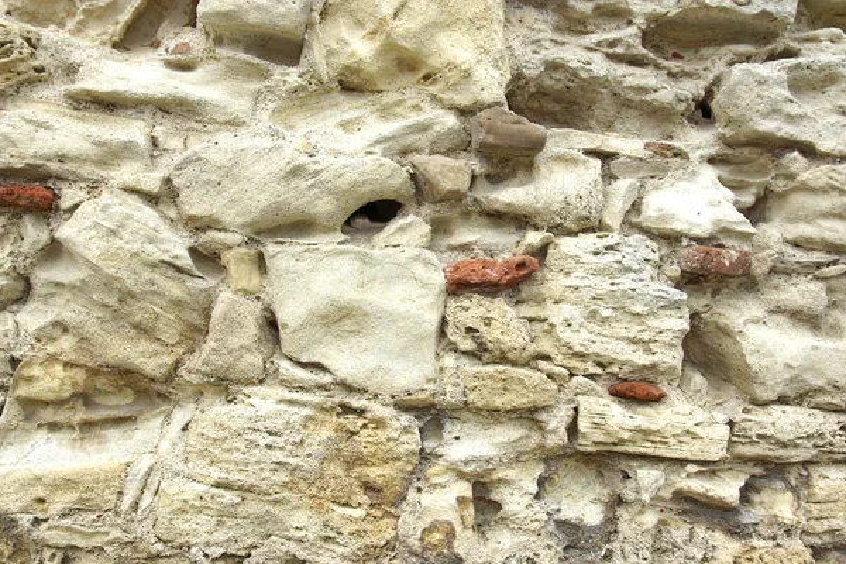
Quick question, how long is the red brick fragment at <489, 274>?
0.6 ft
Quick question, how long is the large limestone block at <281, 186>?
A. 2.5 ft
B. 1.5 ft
B
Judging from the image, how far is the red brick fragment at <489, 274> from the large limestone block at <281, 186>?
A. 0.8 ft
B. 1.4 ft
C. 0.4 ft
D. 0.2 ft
B
